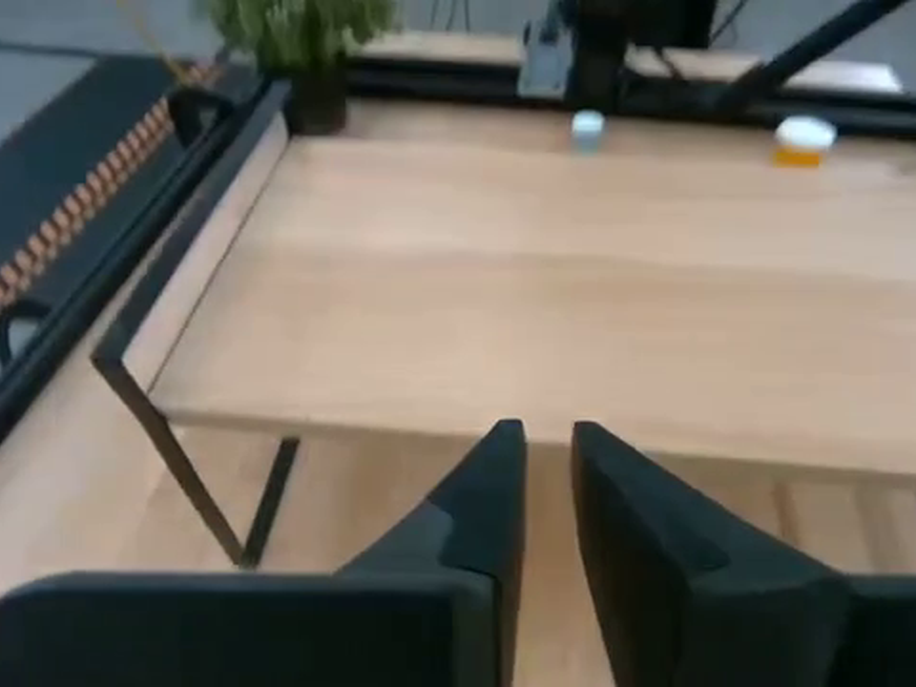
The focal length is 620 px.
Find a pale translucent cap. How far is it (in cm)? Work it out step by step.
Location: (802, 132)
Edge pixels: (775, 133), (836, 133)
Span in the image = 836 − 775 = 61 px
Real span ≈ 5.0 cm
Depth = focal length × real span / span in the image = 620 × 5.0 / 61 = 50.8 cm
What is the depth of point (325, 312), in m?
0.275
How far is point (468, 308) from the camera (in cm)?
27.7
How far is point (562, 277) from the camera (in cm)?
29.1
